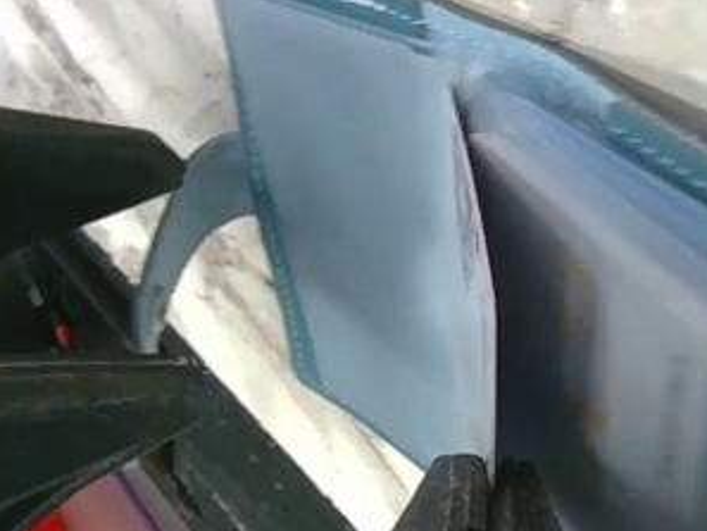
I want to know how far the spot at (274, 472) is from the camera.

32.1 centimeters

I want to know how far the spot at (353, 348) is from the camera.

20.8 centimeters

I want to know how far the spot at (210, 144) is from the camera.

22.9 centimeters

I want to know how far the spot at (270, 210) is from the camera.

21.2 centimeters

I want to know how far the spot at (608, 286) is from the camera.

11.8 centimeters

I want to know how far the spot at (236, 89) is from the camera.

20.2 centimeters

